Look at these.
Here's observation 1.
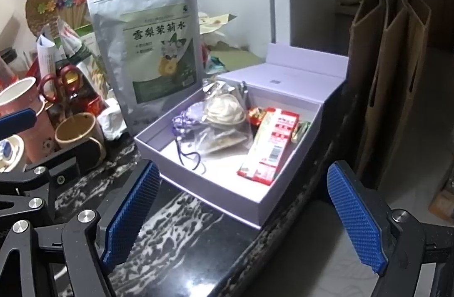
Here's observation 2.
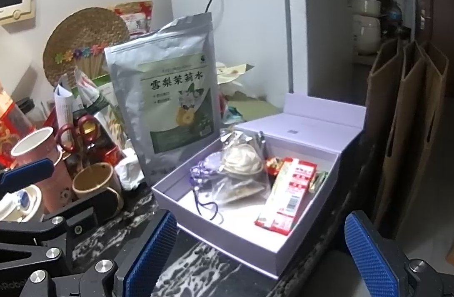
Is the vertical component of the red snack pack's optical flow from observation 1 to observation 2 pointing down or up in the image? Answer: down
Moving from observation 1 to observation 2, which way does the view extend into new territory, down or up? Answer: up
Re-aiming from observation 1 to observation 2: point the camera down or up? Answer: up
